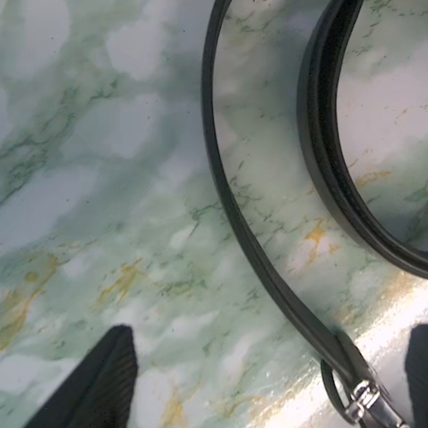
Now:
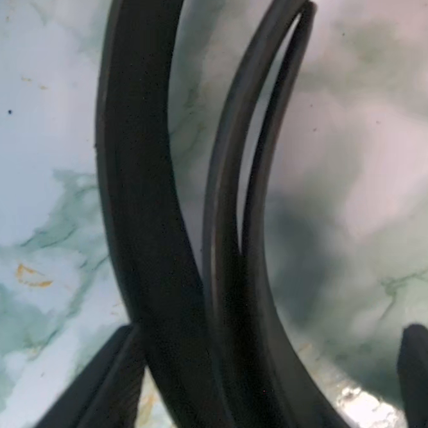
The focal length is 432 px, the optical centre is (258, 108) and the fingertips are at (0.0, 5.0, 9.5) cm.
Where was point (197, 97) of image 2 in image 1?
[69, 97]
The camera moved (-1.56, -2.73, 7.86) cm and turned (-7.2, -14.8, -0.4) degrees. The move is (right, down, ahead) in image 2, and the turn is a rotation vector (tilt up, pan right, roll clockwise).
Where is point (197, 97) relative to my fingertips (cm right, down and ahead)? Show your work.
Match in image 1: (69, 97)
Lens distortion: small
With the camera's turn undone = (69, 97) rotated by (7.2, 14.8, 0.4) degrees = (190, 44)
Parallax in y = 44 - 97 = -53 px
Pixels from centre = 44 - 108 = -64 px
Depth = (focal length * move down - pixels from centre * move ahead) / parallax = (432 * (-2.73) - (-64) * 7.86) / (-53) = (-1179.36 - (-503.04)) / (-53) = -676.32 / (-53) = 12.8 cm
Right of the camera = (x - centre x) * depth / focal length = (197 - 258) * 12.8 / 432 = -1.8 cm
Down from the camera = (y - centre y) * depth / focal length = (97 - 108) * 12.8 / 432 = -0.3 cm
Offset = (right, down, depth) - fingertips = (-1.8, -0.3, 12.8) - (0.0, 5.0, 9.5) = (-1.8, -5.3, 3.3) cm
Between the fingers? no
